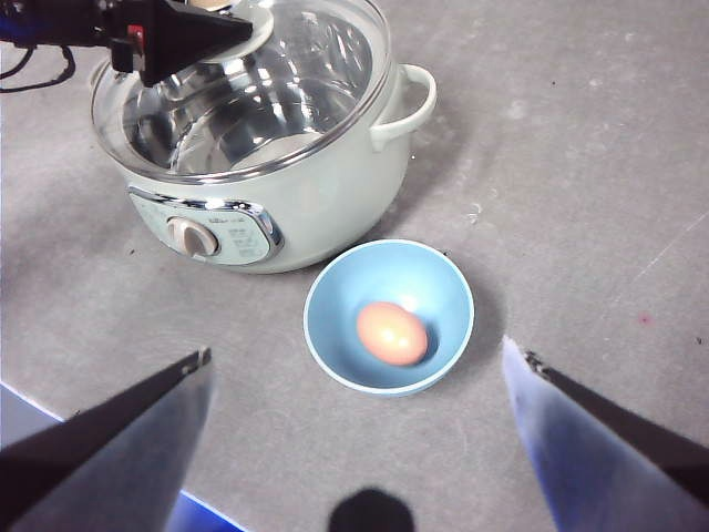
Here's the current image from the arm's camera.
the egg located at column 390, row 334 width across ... 4 centimetres.
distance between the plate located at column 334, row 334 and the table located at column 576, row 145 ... 30 centimetres.
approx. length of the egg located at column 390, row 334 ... 6 centimetres.
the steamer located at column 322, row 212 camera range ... 37 centimetres.
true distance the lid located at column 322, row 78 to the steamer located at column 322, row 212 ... 17 centimetres.
